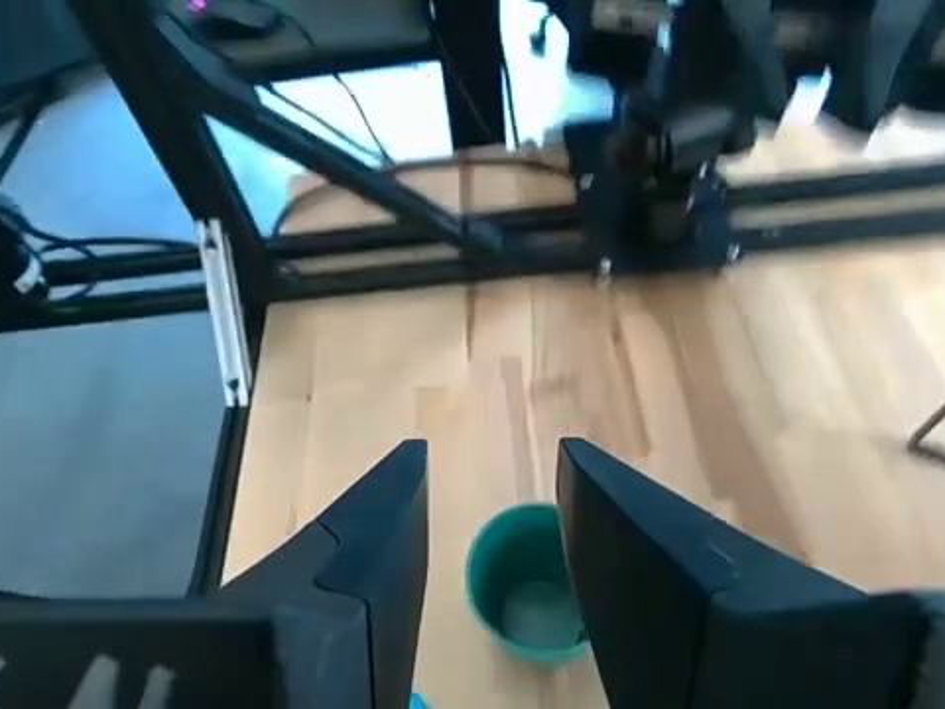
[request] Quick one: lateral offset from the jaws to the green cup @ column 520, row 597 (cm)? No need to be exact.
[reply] Right by 4 centimeters.
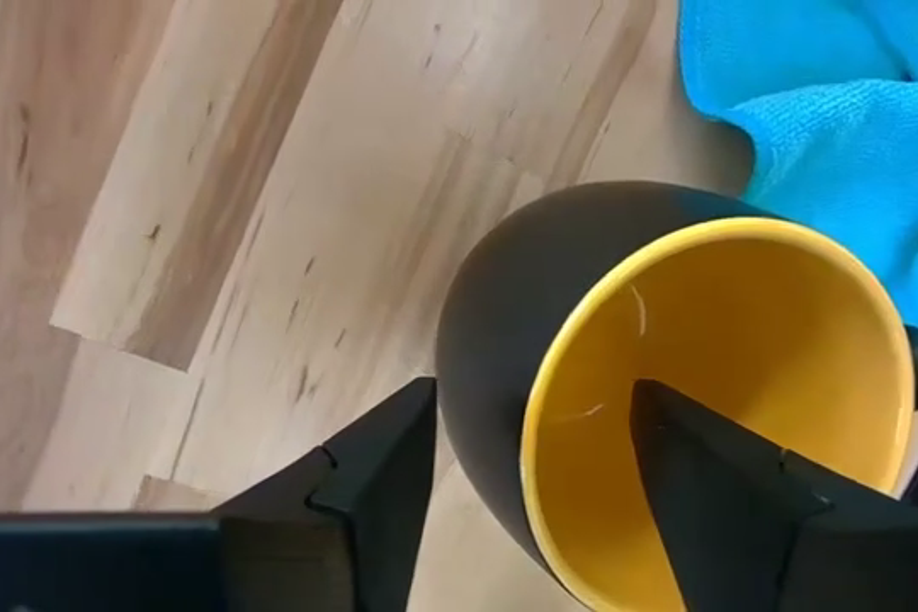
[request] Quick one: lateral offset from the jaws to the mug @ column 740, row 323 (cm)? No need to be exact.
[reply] Right by 5 centimeters.
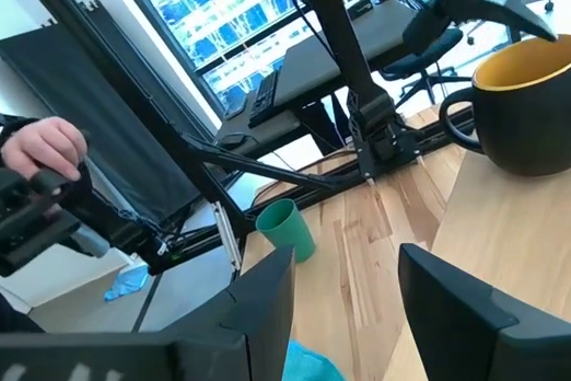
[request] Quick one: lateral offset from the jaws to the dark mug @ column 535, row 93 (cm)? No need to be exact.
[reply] Right by 16 centimeters.
